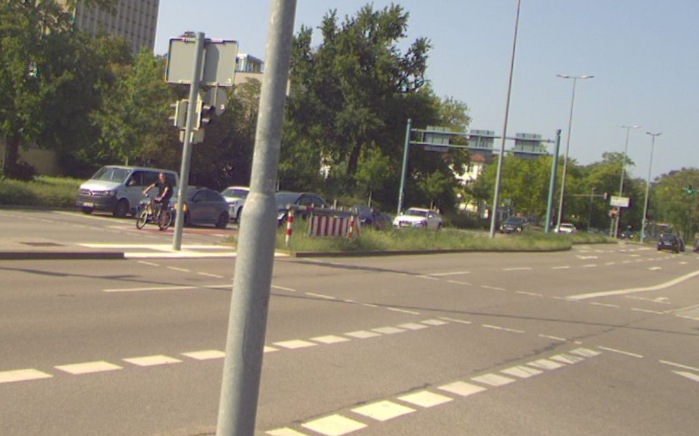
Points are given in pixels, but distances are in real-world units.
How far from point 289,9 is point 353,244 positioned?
65.3 ft

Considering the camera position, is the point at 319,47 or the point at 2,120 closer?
the point at 2,120

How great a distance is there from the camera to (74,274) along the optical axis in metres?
11.8

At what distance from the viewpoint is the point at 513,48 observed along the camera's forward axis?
129ft

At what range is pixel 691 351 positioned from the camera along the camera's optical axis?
12.2 metres

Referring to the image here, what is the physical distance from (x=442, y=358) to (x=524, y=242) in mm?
32401

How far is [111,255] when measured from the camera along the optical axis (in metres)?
14.8

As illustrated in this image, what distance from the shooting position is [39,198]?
30.7 m

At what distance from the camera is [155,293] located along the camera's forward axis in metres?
10.9

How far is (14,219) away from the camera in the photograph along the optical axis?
23.7 m

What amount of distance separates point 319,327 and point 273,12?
6684 mm

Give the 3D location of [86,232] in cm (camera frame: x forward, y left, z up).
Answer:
(2165, 685, -38)

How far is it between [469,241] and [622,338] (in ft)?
66.7

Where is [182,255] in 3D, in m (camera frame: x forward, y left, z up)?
(17.03, 3.37, -0.73)

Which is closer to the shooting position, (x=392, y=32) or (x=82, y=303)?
(x=82, y=303)

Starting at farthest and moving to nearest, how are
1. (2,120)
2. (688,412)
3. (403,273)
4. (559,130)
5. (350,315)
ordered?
(559,130)
(2,120)
(403,273)
(350,315)
(688,412)

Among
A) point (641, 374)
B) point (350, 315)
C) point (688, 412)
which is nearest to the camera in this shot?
point (688, 412)

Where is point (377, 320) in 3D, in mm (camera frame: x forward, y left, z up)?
(11217, -317, -1241)

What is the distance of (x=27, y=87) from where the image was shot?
39.5m

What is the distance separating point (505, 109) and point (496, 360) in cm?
3124

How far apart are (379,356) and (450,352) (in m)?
1.07

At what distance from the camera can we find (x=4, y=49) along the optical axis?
130 ft

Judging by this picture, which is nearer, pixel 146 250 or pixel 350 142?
pixel 146 250
